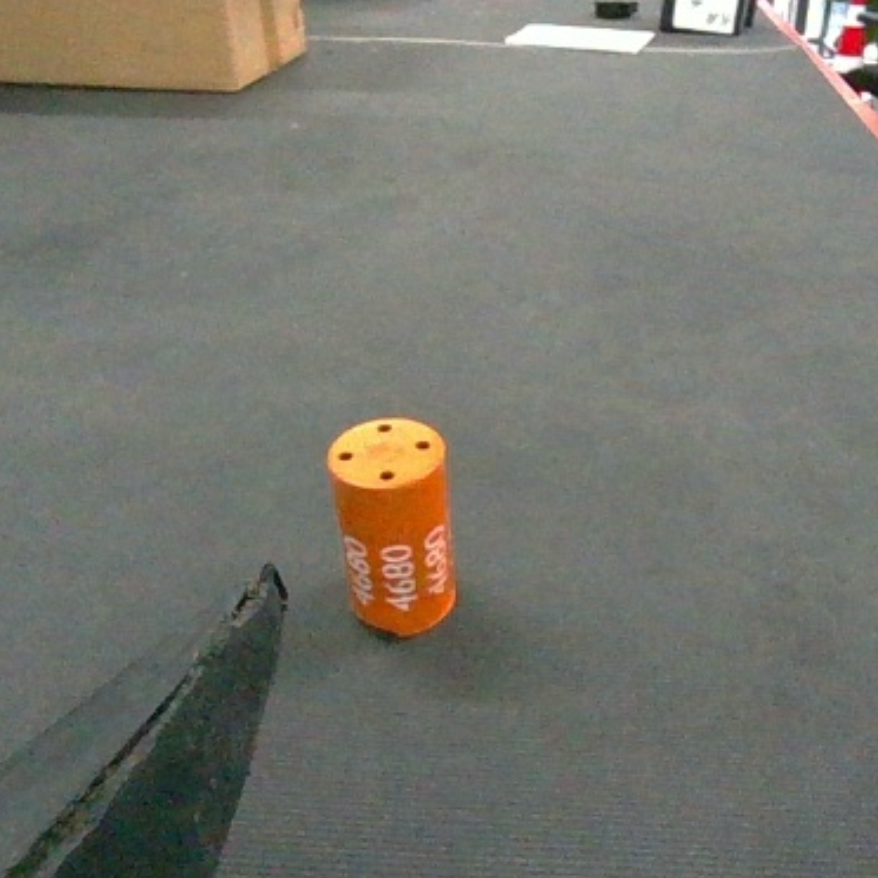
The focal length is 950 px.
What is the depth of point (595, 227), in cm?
80.1
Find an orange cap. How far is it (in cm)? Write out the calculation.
Position in the image: (395, 529)
Opposite edges: (384, 418), (400, 637)
Size in pixels = sqrt((400 - 384)**2 + (637 - 418)**2) = 220 px
Actual size ~ 9.0 cm
Distance = focal length * actual size / size in pixels = 950 * 9.0 / 220 = 38.9 cm
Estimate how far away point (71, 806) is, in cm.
6.8
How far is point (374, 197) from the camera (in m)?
0.857
